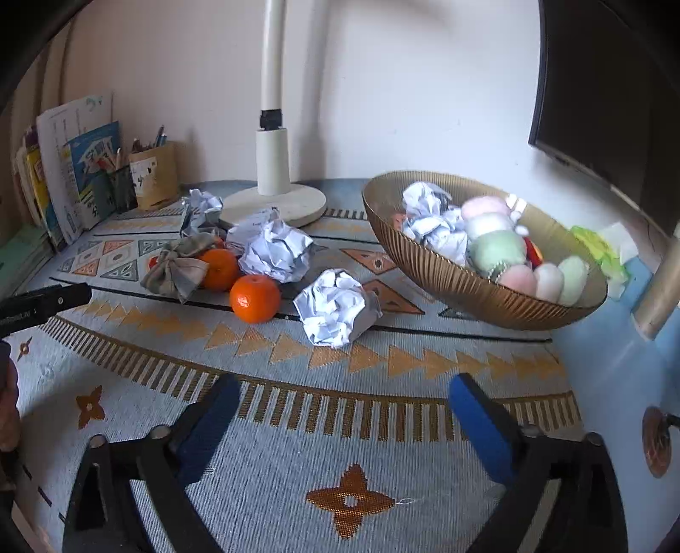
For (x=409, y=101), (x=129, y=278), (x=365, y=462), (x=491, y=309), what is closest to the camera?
(x=365, y=462)

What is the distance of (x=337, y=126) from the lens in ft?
1.136

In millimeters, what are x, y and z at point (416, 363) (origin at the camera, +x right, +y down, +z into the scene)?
(51, 44, 176)

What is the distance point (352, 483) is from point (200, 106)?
0.556 m

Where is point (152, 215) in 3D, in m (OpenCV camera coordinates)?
(-0.338, -0.150, 0.355)

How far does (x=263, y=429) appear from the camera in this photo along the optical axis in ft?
0.442

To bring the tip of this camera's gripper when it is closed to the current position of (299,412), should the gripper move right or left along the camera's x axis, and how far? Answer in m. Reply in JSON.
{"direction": "left", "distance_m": 0.027}

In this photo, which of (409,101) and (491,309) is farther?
(409,101)

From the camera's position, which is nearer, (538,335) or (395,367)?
(395,367)

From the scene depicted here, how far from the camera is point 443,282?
0.515 ft

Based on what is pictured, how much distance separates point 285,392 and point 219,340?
68mm

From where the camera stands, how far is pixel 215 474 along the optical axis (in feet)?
0.358

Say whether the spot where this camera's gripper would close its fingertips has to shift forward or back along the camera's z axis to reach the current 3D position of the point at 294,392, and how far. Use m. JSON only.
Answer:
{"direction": "forward", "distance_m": 0.026}

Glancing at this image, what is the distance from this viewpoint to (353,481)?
0.116 metres

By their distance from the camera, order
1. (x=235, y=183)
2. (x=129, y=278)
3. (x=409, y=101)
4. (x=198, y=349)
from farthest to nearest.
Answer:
(x=235, y=183) > (x=409, y=101) > (x=129, y=278) > (x=198, y=349)

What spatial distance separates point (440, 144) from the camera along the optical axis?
34.2cm

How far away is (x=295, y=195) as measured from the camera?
1.159 ft

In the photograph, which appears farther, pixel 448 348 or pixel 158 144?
pixel 158 144

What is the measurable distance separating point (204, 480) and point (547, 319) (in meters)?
0.230

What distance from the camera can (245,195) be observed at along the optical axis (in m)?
0.359

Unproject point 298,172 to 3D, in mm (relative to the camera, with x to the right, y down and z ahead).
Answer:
(-76, -218, 404)

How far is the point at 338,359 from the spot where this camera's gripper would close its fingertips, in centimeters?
4.7

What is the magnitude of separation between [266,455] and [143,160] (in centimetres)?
48.1

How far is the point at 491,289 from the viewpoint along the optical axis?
5.23 inches

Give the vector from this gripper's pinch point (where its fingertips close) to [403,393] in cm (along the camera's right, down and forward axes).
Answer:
(3.8, 2.3, 2.9)

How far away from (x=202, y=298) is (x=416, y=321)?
0.187 m

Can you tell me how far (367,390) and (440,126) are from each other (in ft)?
1.277
